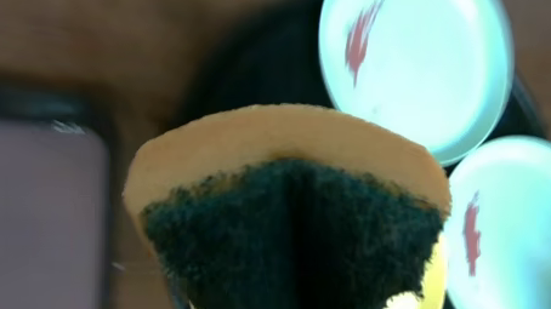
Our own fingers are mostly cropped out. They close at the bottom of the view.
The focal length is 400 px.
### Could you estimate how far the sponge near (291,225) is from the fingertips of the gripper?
3.5 cm.

